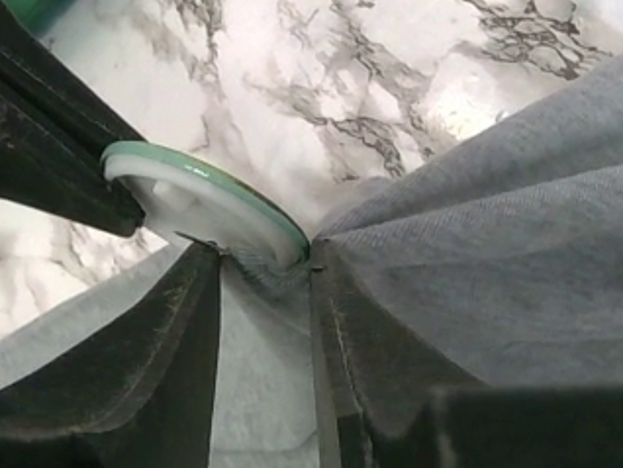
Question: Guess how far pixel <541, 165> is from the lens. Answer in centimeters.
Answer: 18.7 centimetres

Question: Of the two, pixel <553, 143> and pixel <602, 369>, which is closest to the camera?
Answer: pixel <553, 143>

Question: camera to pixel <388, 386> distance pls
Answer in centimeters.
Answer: 8.1 centimetres

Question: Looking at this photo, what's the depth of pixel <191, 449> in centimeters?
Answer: 11.1 centimetres

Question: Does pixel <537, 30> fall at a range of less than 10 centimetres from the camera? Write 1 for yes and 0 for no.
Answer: 0

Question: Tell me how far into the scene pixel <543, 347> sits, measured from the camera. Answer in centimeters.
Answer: 23.9 centimetres

